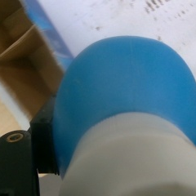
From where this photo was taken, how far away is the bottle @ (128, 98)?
approx. 7.8 cm

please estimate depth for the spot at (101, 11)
approx. 39.8 cm

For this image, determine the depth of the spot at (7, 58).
approx. 31.0 cm

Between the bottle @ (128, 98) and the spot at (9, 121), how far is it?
approx. 49.0 cm

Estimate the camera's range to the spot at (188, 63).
approx. 42.5 cm

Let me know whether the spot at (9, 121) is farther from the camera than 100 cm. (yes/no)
no

